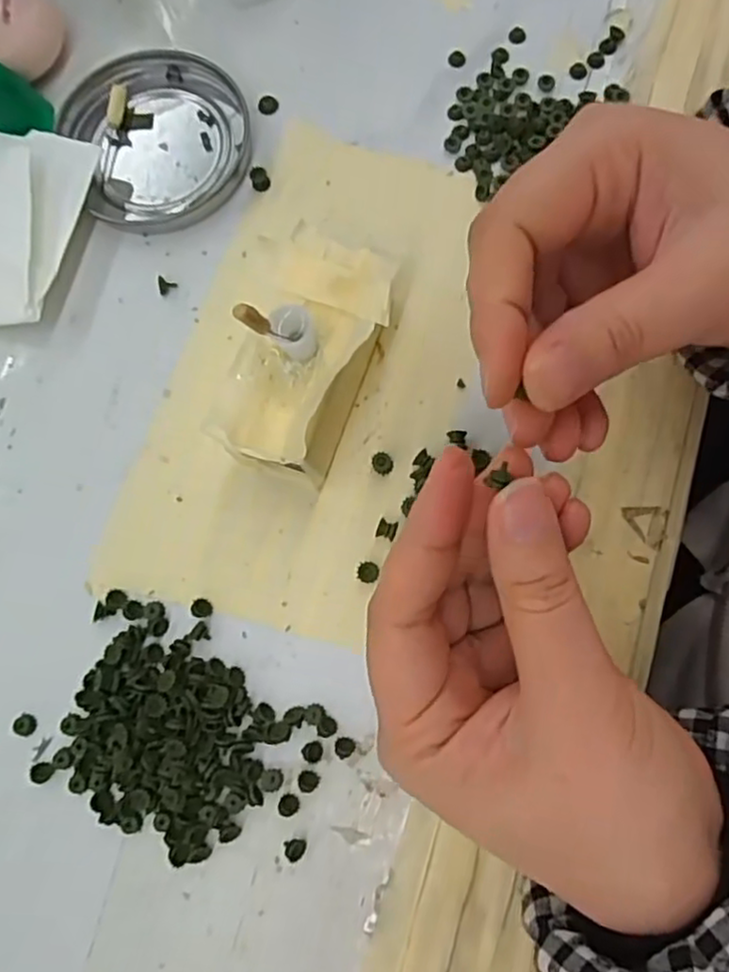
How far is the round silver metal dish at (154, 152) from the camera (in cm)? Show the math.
Edges: (56, 128), (251, 128)
Real size ≈ 8.1 cm
Size in pixels = 251 - 56 = 195 px
Focal length ≈ 680 px
Distance = focal length × real size / size in pixels = 680 × 8.1 / 195 = 28.2 cm
